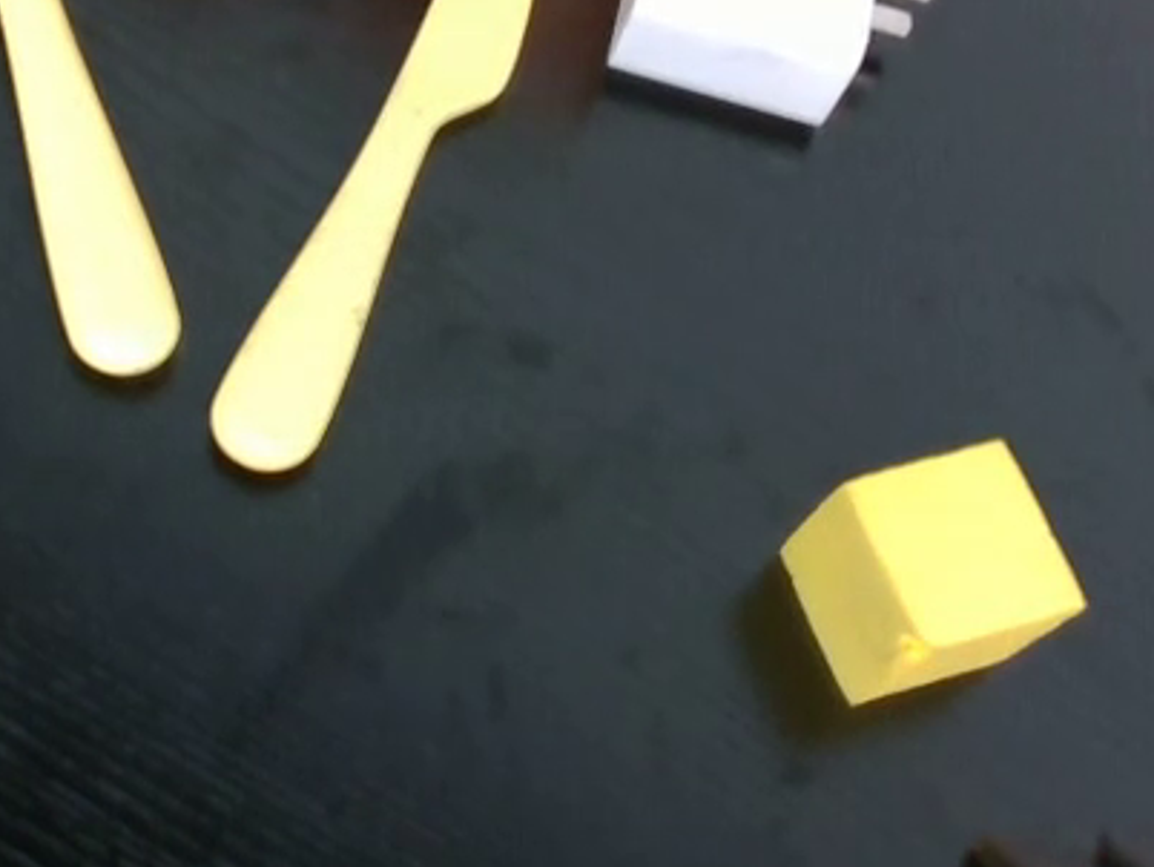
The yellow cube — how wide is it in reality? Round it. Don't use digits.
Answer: five centimetres
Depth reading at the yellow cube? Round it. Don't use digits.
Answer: thirty-two centimetres
